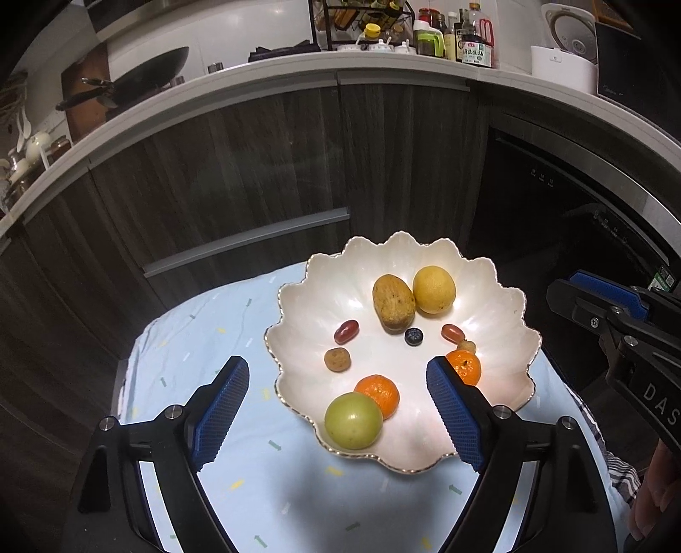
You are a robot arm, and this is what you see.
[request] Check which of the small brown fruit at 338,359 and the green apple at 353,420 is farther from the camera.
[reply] small brown fruit
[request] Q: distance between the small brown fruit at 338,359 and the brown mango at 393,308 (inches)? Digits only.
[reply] 3.4
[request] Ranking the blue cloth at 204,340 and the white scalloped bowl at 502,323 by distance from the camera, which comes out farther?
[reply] blue cloth
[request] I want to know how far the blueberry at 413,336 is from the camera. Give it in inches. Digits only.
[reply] 11.2
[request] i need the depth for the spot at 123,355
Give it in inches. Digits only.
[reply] 28.8
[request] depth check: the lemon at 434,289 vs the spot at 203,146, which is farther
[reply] spot at 203,146
